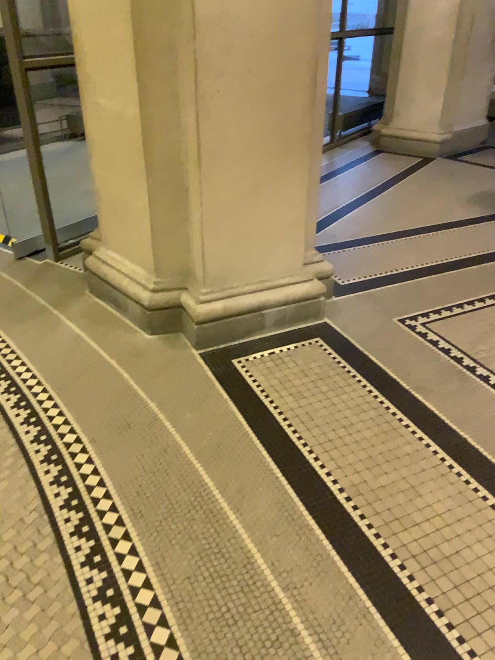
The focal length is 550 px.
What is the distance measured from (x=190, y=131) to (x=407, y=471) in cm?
160

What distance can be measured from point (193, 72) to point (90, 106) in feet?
2.35

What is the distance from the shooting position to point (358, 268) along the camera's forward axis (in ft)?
11.3

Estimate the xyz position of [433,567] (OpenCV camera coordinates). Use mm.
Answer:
(551, 722, 1614)

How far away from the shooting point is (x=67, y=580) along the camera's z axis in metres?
1.56

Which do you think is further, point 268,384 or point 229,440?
point 268,384

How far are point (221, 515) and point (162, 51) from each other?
1.78 m

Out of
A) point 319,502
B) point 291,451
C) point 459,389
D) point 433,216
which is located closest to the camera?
point 319,502

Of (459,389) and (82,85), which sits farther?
(82,85)

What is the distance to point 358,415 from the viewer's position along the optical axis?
2.20 m

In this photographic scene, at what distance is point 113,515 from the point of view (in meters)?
1.76

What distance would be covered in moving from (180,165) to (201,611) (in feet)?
5.84

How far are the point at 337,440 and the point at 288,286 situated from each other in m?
0.93

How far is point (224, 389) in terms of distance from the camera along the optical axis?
2342 mm

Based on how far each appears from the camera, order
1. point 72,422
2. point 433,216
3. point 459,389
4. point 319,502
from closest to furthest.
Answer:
1. point 319,502
2. point 72,422
3. point 459,389
4. point 433,216

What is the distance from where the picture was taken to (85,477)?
6.24 ft

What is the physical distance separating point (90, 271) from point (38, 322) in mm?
438

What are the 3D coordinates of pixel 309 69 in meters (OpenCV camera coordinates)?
(0.27, -1.07, 2.30)

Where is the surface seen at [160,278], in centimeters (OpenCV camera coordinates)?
(-43, -22, 269)

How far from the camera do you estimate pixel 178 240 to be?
2.63 m

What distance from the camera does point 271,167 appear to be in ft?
8.01

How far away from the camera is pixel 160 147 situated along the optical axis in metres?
2.38

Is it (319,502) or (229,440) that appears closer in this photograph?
(319,502)
